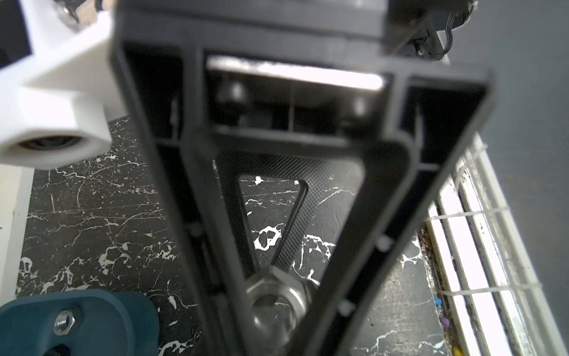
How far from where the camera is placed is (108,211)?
0.933ft

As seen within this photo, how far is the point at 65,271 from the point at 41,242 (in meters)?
0.056

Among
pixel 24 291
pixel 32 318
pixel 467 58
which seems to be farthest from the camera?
pixel 467 58

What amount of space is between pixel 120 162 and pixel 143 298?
6.93 inches

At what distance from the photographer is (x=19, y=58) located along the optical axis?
0.067m

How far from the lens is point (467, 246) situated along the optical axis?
0.264 metres

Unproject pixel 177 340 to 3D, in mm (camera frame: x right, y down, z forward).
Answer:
(-119, 168, 245)

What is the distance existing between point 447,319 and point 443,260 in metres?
0.056

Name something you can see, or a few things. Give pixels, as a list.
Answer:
- silver nut (276, 299)

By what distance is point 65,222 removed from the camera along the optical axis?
11.14 inches

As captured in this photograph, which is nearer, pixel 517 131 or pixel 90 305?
pixel 90 305

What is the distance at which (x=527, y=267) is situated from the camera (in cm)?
25.5

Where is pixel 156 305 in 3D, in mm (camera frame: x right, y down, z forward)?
(-149, 138, 255)

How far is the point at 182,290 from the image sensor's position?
258mm

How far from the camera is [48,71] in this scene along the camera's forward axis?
2.73 inches

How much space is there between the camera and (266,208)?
28.0cm

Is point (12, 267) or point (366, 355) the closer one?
point (366, 355)

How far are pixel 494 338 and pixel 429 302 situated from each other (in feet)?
0.208
